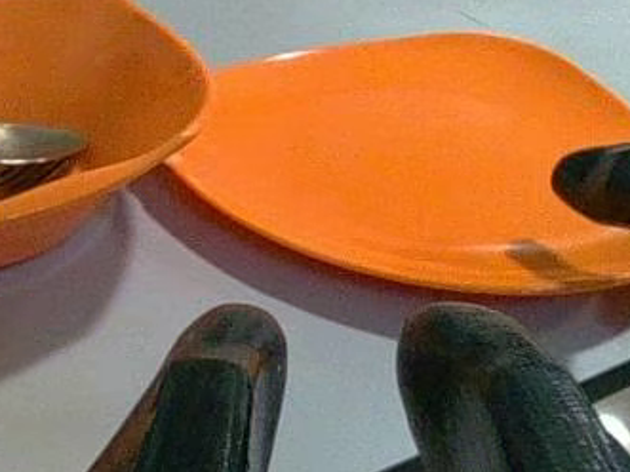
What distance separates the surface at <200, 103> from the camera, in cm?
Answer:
Around 29.7 cm
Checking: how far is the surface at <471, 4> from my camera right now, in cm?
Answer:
Around 55.6 cm
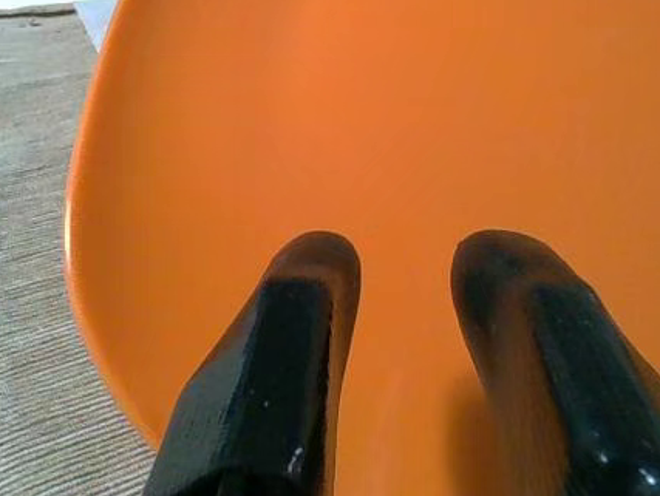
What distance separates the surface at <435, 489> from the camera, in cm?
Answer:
Around 10.1 cm
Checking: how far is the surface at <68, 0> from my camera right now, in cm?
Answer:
Around 27.2 cm
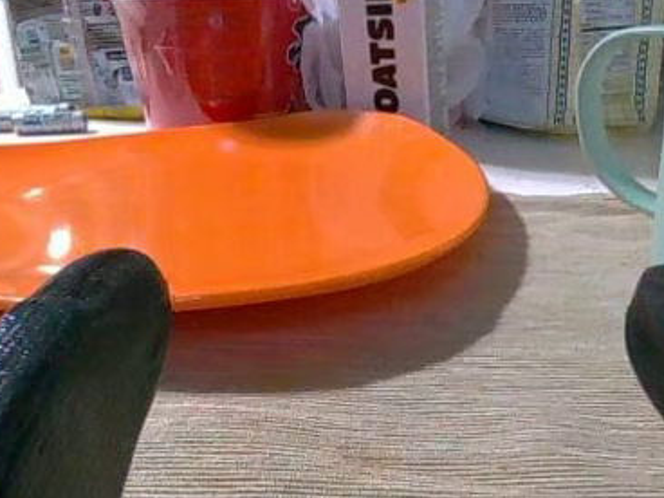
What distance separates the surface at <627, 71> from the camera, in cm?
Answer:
Around 38.1 cm
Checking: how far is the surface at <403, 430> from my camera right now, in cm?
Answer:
Around 14.4 cm
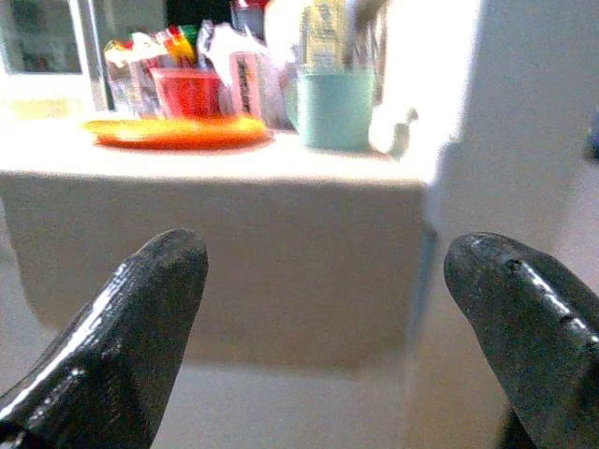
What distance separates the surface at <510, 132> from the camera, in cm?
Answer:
Around 27.7 cm
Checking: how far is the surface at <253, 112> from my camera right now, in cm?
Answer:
Around 59.9 cm
